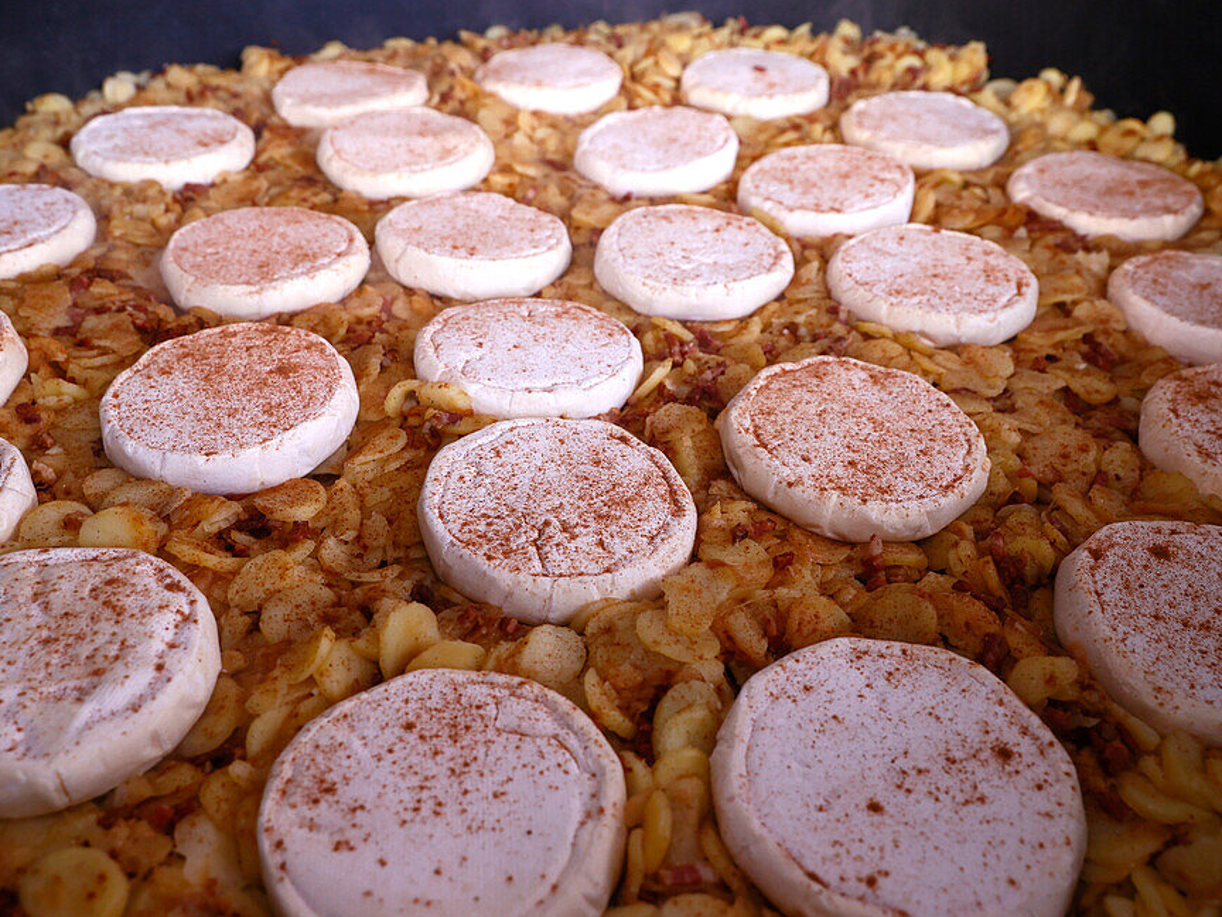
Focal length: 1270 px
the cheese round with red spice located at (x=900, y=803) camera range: 38.6 cm
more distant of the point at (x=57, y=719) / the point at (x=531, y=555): the point at (x=531, y=555)
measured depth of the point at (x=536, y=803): 38.2 cm
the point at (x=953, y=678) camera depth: 42.3 cm
